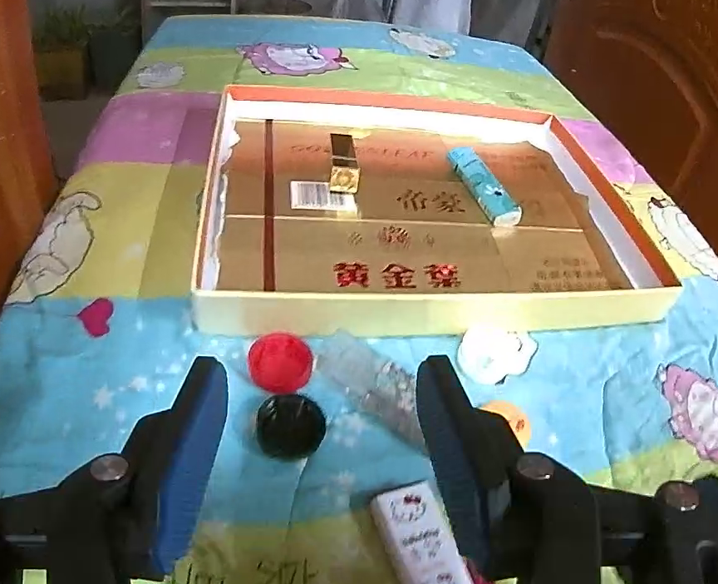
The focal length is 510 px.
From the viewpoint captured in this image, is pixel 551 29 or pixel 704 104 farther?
pixel 551 29

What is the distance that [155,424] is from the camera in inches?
3.62

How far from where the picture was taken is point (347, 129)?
411 millimetres

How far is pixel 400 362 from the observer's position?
0.259 m

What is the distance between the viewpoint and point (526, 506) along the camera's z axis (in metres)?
0.076

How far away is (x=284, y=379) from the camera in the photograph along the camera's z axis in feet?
0.767

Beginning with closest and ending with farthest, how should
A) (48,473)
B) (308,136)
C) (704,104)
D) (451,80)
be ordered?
(48,473) < (308,136) < (451,80) < (704,104)

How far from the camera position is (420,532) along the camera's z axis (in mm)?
190

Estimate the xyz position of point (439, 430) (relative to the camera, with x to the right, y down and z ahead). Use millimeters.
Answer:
(17, 29, 104)

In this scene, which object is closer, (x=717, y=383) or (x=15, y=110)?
(x=15, y=110)

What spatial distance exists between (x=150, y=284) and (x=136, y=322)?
0.028m

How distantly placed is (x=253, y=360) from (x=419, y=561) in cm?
11.7

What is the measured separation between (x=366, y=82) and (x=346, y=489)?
0.408 metres

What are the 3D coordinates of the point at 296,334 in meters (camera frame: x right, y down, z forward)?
(-0.031, 0.022, 0.254)

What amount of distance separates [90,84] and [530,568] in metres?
2.028

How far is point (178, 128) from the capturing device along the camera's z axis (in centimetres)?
37.7

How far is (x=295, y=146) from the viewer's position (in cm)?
37.9

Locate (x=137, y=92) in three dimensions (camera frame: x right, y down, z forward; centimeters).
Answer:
(-20.5, -18.2, 41.6)

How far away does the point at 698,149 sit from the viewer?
0.663m

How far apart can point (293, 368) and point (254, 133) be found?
228 millimetres

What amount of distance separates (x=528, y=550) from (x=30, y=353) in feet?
0.788

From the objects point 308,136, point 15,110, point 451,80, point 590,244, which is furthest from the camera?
point 451,80

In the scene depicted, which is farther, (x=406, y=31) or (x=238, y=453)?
(x=406, y=31)
